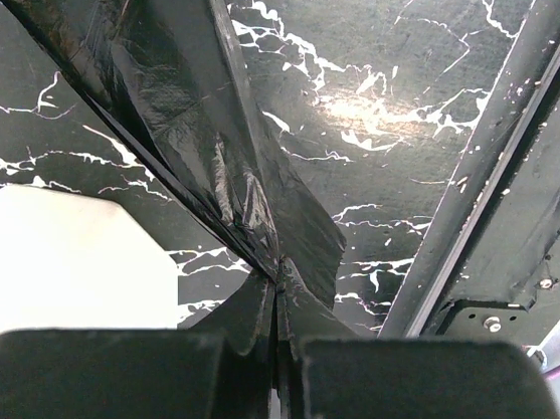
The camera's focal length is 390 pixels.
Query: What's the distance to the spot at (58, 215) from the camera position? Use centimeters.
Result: 24.7 centimeters.
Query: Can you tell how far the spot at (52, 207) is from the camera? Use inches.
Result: 9.7 inches.
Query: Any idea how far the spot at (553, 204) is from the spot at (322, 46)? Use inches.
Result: 8.2 inches.
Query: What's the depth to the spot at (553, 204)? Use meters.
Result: 0.283 meters.
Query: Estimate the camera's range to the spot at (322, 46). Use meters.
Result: 0.213 meters.
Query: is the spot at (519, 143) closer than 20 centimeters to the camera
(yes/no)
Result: No.
